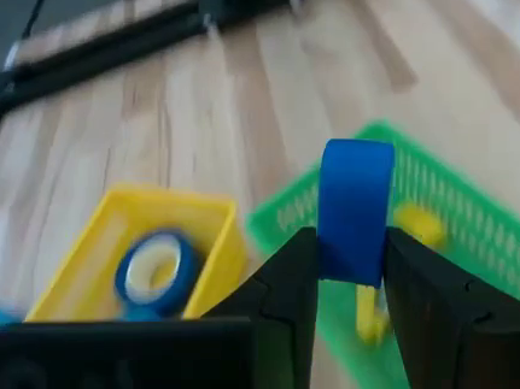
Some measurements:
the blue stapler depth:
10 centimetres
